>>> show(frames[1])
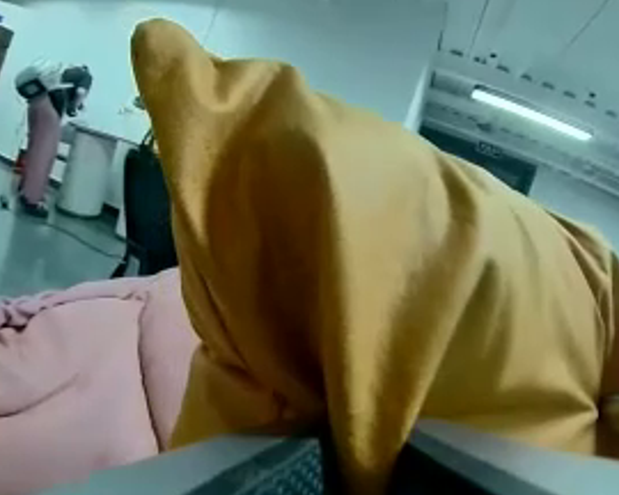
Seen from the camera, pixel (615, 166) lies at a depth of 10.1 ft.
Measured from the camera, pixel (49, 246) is 6.6 ft away.
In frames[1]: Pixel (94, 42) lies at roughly 9.8 ft from the camera.
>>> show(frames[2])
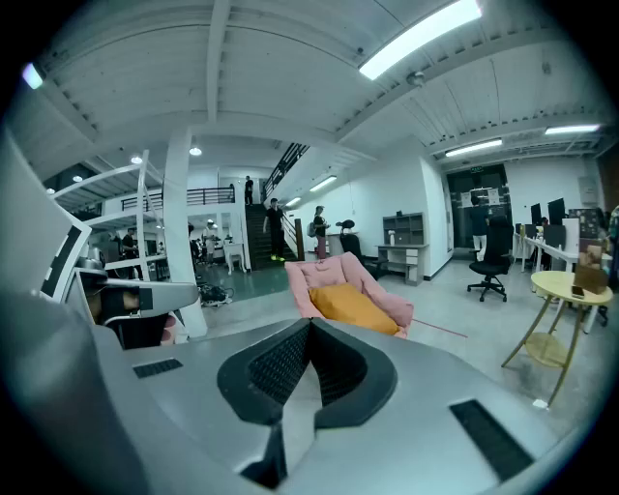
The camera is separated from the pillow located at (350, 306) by 2.6 ft.
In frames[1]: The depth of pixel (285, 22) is 8.4 ft.
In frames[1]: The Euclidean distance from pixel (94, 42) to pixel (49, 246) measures 7.7 ft.
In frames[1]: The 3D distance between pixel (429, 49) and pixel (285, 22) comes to 3.9 ft.
